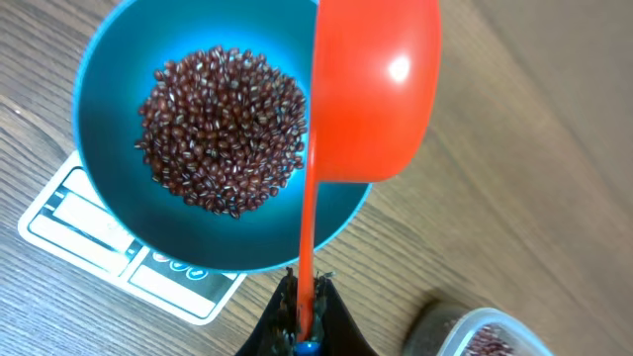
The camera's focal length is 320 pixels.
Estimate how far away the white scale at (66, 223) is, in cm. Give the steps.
Real size ≈ 15.1 cm
Opposite edges: (43, 190), (216, 315)
Apparent size = √((216 − 43)² + (315 − 190)²) = 213 px
Depth = focal length × real size / apparent size = 320 × 15.1 / 213 = 22.7 cm
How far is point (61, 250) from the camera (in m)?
0.220
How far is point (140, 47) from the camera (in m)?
0.182
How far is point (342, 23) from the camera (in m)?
0.085
